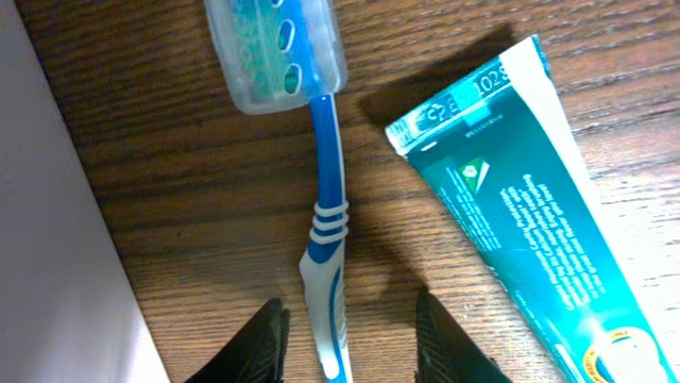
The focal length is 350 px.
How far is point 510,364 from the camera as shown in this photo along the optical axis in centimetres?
9.8

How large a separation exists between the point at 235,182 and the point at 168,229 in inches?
1.10

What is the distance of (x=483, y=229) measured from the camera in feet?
0.25

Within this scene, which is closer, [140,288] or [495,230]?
[495,230]

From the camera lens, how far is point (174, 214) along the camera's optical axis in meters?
0.10

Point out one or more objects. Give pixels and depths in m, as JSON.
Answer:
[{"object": "toothpaste tube", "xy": [531, 214], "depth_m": 0.070}, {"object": "toothbrush", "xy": [321, 181], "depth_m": 0.086}, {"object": "table", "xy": [192, 202], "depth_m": 0.100}]

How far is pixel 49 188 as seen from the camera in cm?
8.7

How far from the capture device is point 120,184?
101 mm

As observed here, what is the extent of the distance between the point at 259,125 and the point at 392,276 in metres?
0.05

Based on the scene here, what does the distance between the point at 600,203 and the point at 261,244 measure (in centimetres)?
8.7

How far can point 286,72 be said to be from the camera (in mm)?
72

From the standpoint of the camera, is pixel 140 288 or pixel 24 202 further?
pixel 140 288

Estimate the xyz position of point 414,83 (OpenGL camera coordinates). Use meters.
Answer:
(0.018, 0.025, -0.080)

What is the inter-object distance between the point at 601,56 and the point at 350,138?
0.06m

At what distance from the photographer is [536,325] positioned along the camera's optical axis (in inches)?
3.19

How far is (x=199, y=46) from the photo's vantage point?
86 millimetres

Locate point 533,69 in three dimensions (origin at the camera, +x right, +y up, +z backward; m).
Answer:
(0.039, 0.024, -0.068)
